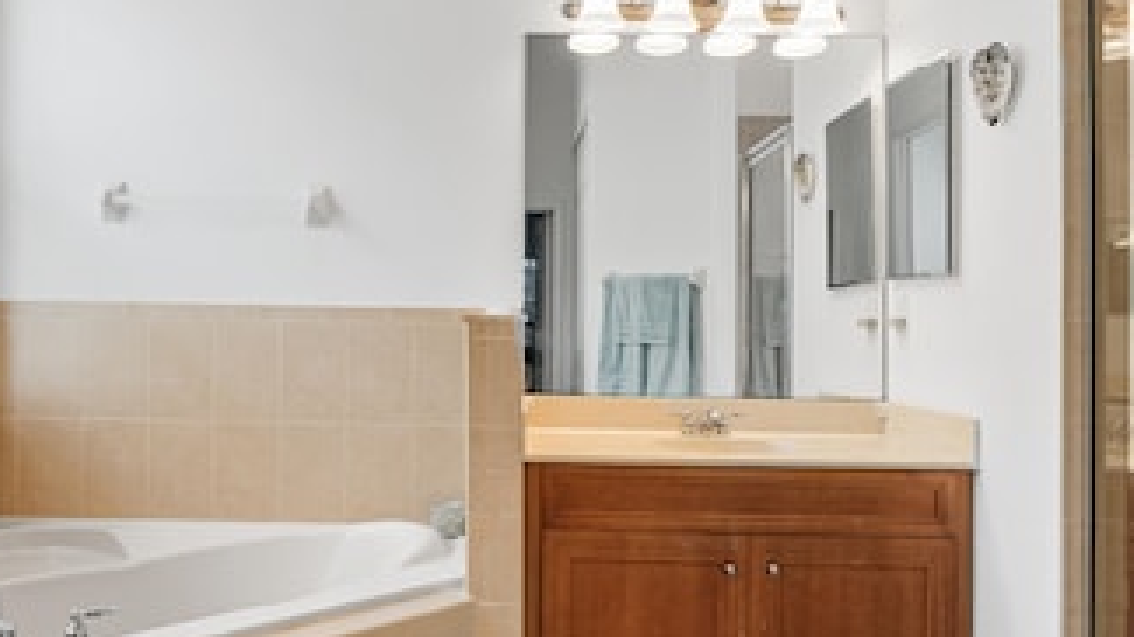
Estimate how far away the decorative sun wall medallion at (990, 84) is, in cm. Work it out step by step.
Edge pixels: (987, 43), (1002, 123)
Real size ≈ 17.6 cm
Size in pixels = √((1002 - 987)² + (123 - 43)²) = 81 px
Focal length ≈ 1160 px
Distance from the camera = focal length × real size / size in pixels = 1160 × 17.6 / 81 = 252.0 cm
